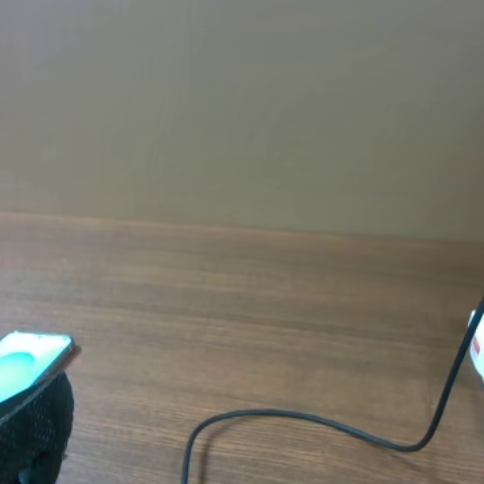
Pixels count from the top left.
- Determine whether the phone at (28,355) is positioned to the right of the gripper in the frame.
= no
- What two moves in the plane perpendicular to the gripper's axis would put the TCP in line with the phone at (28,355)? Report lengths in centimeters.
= left 22.3 and down 17.6
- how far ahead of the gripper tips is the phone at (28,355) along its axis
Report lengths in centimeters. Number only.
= 22.8
